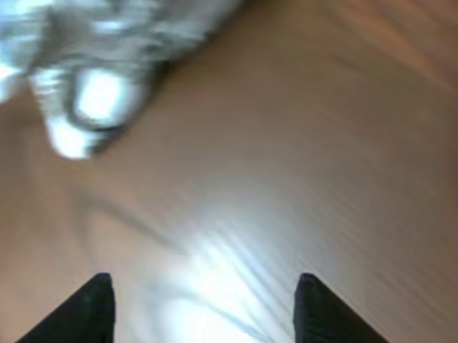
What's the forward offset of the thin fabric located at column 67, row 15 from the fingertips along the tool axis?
~15.5 cm
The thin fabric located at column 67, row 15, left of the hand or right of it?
left
